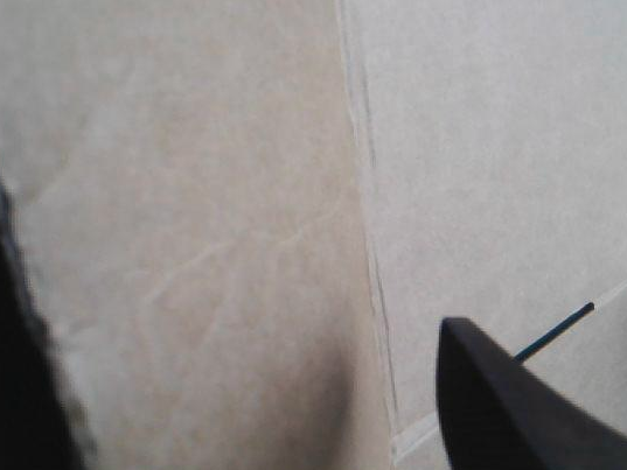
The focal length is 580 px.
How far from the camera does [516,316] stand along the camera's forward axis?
21.6cm

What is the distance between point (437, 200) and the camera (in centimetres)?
17.8

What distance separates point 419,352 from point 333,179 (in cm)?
7.0

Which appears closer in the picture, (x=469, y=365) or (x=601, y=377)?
(x=469, y=365)

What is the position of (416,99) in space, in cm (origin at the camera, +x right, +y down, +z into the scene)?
(3.0, -3.9, 16.5)

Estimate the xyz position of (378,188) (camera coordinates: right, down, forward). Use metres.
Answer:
(0.018, -0.013, 0.161)

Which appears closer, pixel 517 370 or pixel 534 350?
pixel 517 370

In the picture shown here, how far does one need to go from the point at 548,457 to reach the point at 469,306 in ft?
0.424

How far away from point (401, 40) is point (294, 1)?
0.037 m

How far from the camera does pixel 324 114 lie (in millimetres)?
144

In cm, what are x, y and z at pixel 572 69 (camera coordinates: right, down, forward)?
(9.6, -6.2, 21.4)

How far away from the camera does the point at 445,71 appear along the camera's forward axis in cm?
17.1

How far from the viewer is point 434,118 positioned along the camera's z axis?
0.171 meters

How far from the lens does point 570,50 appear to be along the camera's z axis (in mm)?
211

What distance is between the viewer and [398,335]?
0.578 feet

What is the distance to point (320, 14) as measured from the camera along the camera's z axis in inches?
5.47

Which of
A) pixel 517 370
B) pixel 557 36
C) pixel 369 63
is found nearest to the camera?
pixel 517 370

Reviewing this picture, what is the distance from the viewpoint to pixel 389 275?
0.169 meters

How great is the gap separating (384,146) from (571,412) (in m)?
0.094

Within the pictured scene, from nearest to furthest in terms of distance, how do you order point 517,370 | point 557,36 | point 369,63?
point 517,370 → point 369,63 → point 557,36

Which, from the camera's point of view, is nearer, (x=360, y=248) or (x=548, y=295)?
(x=360, y=248)

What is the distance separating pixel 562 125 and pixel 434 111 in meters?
0.073

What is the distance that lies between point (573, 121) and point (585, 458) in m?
0.179
